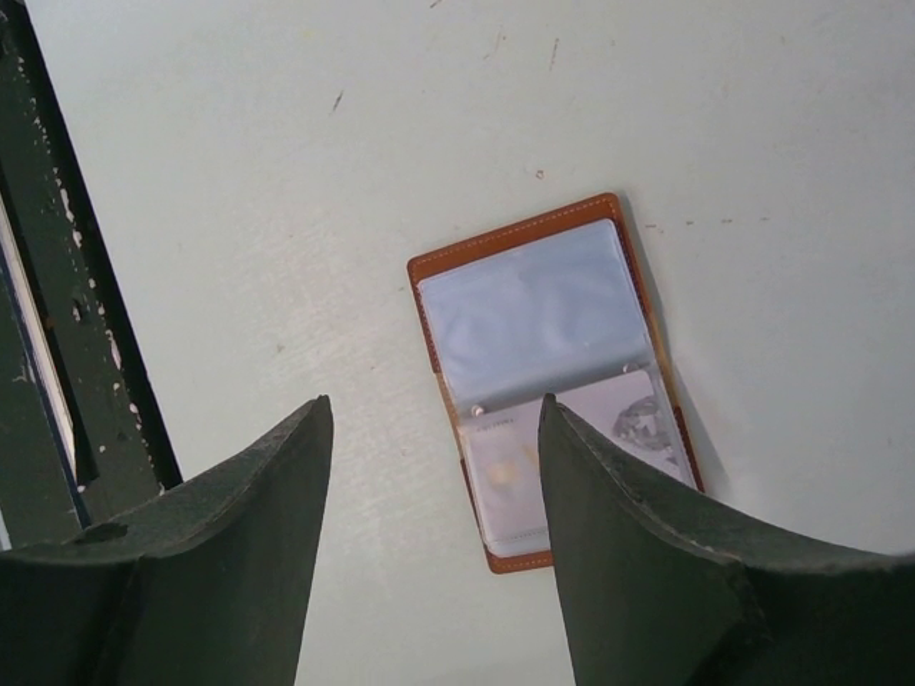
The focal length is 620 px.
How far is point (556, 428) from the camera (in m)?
0.131
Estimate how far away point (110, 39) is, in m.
0.369
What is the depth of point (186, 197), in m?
0.351
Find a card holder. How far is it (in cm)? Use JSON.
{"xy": [533, 303], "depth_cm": 28.2}
